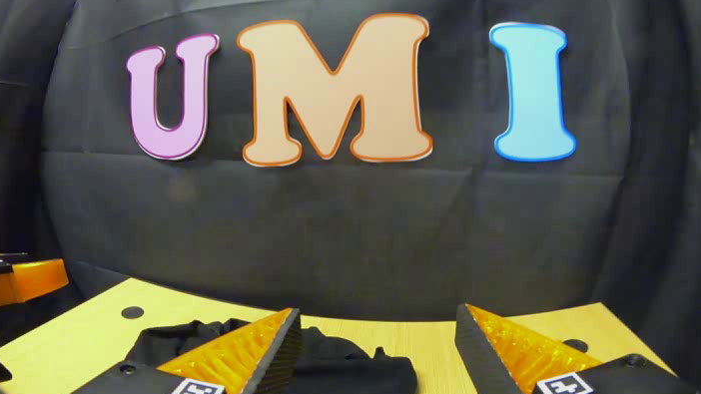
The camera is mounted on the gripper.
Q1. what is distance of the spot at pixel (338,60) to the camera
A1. Looking through the camera, the spot at pixel (338,60) is about 0.533 meters away.

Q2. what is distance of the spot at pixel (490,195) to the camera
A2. Looking through the camera, the spot at pixel (490,195) is about 0.522 meters away.

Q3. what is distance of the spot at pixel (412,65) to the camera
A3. Looking through the camera, the spot at pixel (412,65) is about 0.508 meters away.

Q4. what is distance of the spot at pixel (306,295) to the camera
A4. Looking through the camera, the spot at pixel (306,295) is about 0.590 meters away.

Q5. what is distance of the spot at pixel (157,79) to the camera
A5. Looking through the camera, the spot at pixel (157,79) is about 0.596 meters away.

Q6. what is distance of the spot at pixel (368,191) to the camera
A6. Looking through the camera, the spot at pixel (368,191) is about 0.552 meters away.

